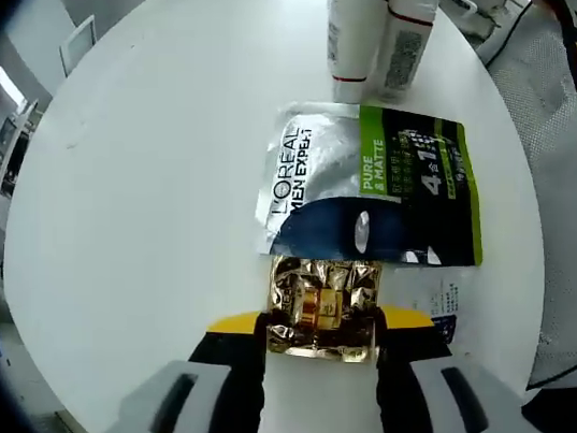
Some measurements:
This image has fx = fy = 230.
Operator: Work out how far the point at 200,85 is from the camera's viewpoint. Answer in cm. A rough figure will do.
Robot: 19 cm
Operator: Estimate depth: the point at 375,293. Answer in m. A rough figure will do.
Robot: 0.12 m
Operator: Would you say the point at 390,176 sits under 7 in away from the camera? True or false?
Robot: True
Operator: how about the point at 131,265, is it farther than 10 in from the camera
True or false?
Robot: False
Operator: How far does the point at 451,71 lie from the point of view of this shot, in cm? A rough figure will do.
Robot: 16 cm
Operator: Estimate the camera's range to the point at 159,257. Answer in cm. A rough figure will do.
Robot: 15 cm
